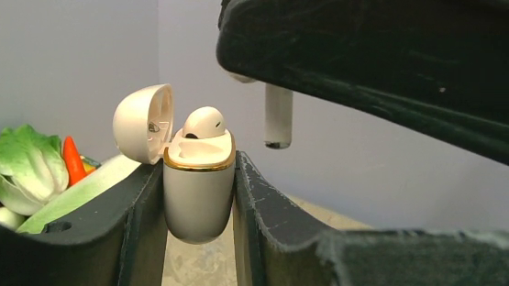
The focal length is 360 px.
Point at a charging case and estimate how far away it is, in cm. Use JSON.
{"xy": [198, 165], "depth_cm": 10.7}
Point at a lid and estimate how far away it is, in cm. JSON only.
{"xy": [143, 115], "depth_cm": 10.5}
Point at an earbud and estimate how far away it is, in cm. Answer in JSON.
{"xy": [206, 124], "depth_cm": 13.0}
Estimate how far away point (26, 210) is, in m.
0.520
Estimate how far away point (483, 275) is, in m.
0.031
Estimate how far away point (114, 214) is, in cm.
8.0
